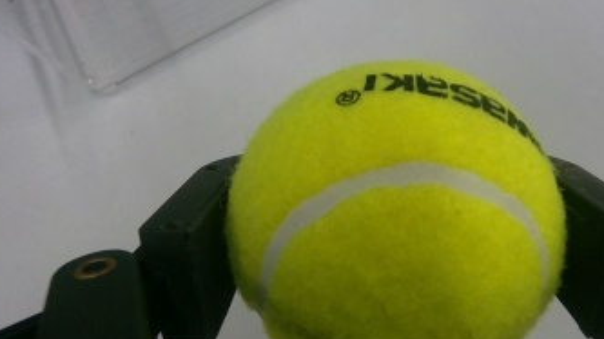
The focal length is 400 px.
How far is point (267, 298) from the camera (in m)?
0.068
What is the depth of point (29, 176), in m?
0.202
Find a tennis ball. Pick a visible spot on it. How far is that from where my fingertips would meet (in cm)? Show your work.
Where the fingertips would meet: at (387, 211), depth ≈ 11.2 cm
Tennis ball: at (396, 229), depth ≈ 6.0 cm
Ahead = object depth - fingertip depth = 6.0 - 11.2 = -5.2 cm
Right of the fingertips ≈ -0.3 cm
Down from the fingertips ≈ 0.0 cm
Straight-line distance = √(ahead² + right² + down²) = √((-5.2)² + (-0.3)² + 0.0²) = 5.2 cm
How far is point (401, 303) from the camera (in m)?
0.062
